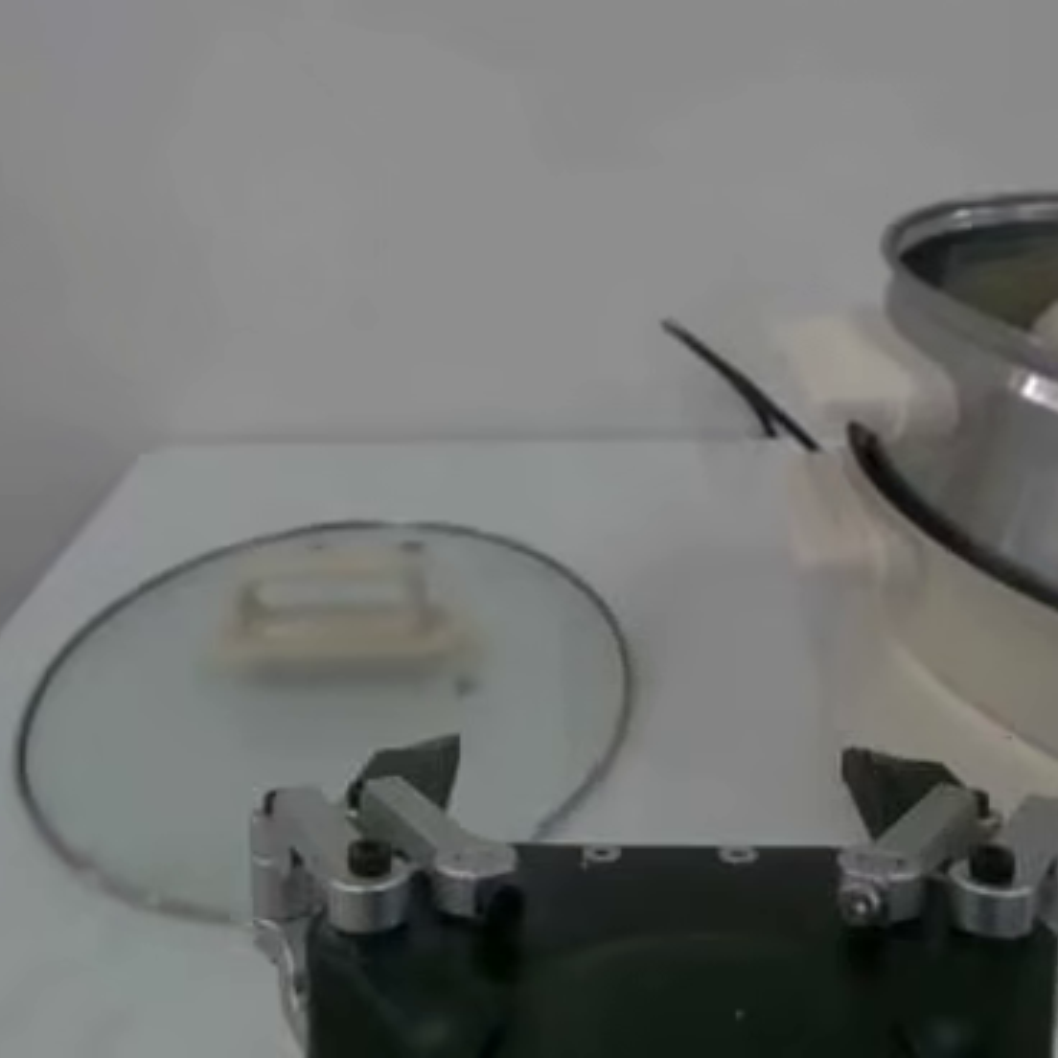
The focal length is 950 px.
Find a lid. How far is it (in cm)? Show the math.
Location: (326, 645)
Opposite edges: (25, 795), (616, 623)
Size in pixels = √((616 − 25)² + (795 − 623)²) = 616 px
Actual size ≈ 26.8 cm
Distance from the camera = focal length × actual size / size in pixels = 950 × 26.8 / 616 = 41.3 cm
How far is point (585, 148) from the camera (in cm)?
57.2
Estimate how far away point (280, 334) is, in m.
0.62
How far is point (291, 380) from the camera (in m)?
0.64
